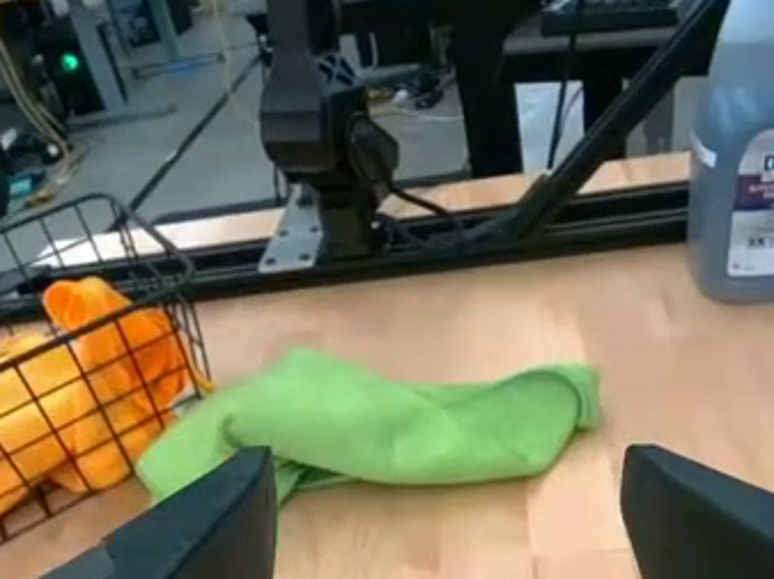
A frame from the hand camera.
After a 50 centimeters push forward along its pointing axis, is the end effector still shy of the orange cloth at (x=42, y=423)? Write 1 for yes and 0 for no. 0
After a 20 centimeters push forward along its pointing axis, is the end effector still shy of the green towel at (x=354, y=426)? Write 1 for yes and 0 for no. 1
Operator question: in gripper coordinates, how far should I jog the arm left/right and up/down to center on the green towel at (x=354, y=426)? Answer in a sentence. In the gripper frame, pointing the fingers straight at the green towel at (x=354, y=426) calls for a shift of 0.025 meters to the left and 0.127 meters down.
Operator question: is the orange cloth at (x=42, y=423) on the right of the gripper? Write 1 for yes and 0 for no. 0
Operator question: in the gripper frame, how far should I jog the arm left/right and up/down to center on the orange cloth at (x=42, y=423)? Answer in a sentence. Aligning the claw with the orange cloth at (x=42, y=423) in the gripper frame takes 0.208 meters to the left and 0.127 meters down.
